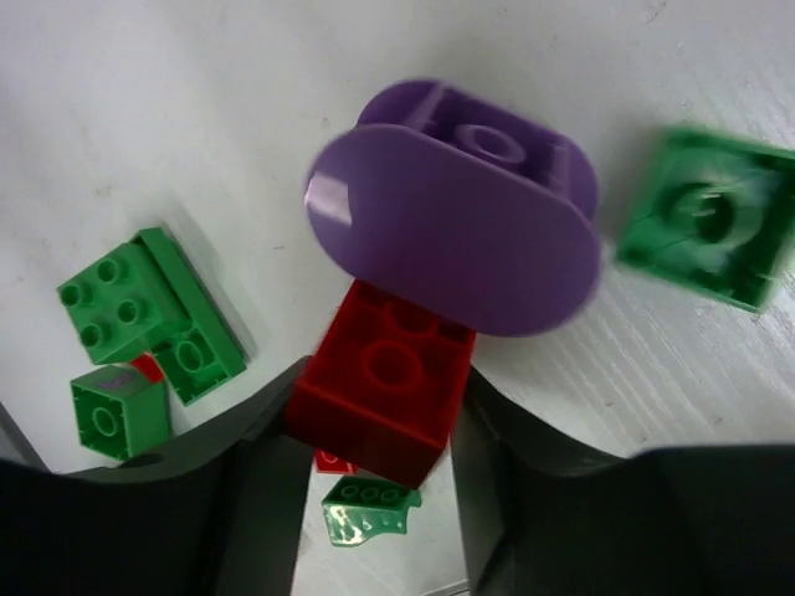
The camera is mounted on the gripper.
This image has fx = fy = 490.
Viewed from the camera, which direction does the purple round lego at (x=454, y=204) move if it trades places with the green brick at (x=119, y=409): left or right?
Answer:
left
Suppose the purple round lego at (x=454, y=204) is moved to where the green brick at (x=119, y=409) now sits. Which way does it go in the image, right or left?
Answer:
left
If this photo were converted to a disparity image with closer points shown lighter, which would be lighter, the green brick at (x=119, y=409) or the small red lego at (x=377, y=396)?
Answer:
the small red lego
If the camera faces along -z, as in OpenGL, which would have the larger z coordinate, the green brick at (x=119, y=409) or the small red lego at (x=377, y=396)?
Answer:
the small red lego
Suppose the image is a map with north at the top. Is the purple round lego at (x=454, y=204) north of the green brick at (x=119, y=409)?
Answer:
yes
